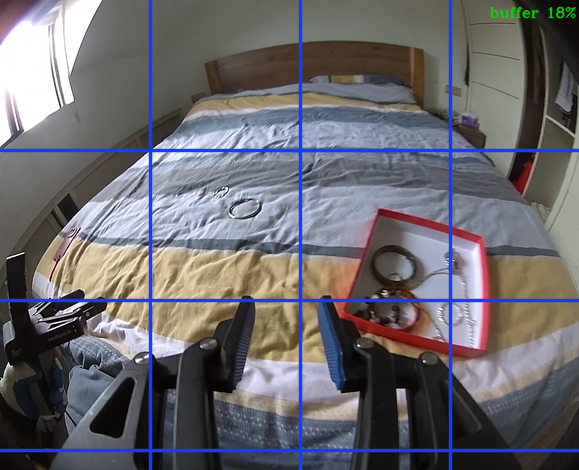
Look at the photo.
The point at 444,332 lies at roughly 23.1 centimeters from the camera.
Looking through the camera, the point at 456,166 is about 52.2 centimeters away.
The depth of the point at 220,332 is 8.7 centimeters.
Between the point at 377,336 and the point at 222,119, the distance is 140.8 centimeters.
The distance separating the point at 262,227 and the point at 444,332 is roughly 35.7 centimeters.
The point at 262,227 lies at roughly 41.9 centimeters from the camera.
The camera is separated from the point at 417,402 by 5.2 centimeters.
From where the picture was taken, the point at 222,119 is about 120.0 centimeters away.
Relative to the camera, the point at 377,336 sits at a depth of 24.7 centimeters.
